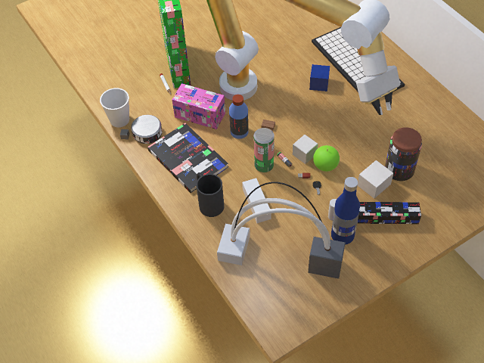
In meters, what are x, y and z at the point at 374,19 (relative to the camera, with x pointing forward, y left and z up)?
(1.756, -0.320, 0.391)

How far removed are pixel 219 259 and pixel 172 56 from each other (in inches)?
24.51

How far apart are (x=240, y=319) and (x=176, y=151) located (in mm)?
527

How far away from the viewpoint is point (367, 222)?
1874mm

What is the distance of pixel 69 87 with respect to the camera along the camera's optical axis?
3.04 metres

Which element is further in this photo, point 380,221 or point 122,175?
point 122,175

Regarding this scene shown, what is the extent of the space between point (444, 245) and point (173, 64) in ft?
2.96

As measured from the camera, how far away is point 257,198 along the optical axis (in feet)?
6.21

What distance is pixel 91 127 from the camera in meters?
2.91

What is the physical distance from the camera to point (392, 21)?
7.285ft

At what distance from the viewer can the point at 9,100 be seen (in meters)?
3.01

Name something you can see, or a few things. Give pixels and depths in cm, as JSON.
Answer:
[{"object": "box", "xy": [389, 212], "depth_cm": 184.9}, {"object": "jar", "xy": [404, 153], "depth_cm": 185.6}]

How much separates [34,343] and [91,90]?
0.86 meters

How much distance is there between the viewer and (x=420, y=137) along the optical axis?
6.112ft

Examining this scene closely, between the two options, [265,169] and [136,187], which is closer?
[265,169]

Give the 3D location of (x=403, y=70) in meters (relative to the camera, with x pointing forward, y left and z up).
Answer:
(2.191, -0.486, 0.334)

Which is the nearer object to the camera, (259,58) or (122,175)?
(259,58)

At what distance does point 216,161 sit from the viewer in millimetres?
1989
